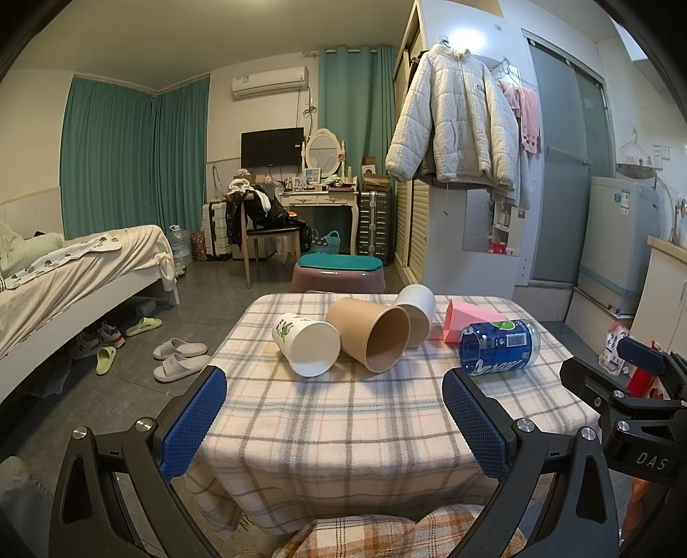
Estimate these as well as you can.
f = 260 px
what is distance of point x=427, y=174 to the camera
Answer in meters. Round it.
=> 1.1 m
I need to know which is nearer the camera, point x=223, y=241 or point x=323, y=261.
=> Point x=323, y=261
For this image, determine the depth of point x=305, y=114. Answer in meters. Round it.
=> 2.4 m
